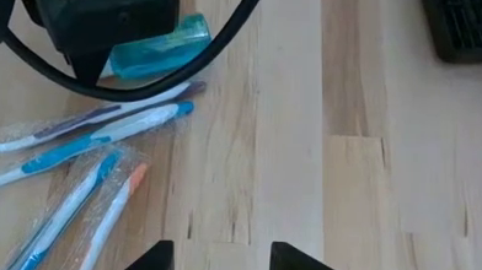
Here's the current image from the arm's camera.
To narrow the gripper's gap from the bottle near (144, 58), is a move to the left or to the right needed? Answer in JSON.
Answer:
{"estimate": "left"}
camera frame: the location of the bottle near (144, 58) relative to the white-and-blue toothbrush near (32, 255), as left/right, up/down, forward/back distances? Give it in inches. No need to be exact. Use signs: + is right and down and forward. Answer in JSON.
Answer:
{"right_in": 3, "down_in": -5, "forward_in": 1}
